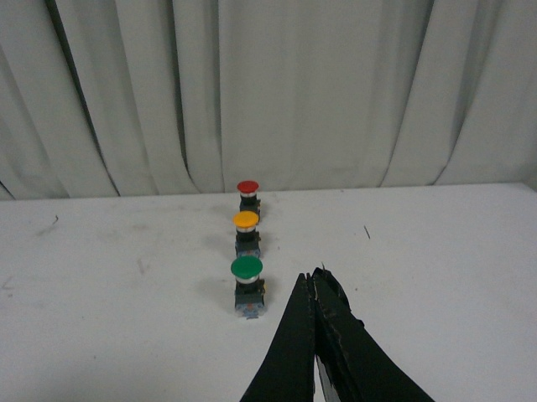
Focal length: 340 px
As the crow flies, the green-capped button near (247, 267) to the red-capped button near (248, 186) is 21 centimetres.
Between the yellow cap near (245, 219) and the green-capped button near (247, 267), the greater distance from the camera belongs to the yellow cap.
To grasp the green-capped button near (247, 267), the gripper must open about 4 centimetres.
The depth of the red-capped button near (248, 186) is 58 centimetres.
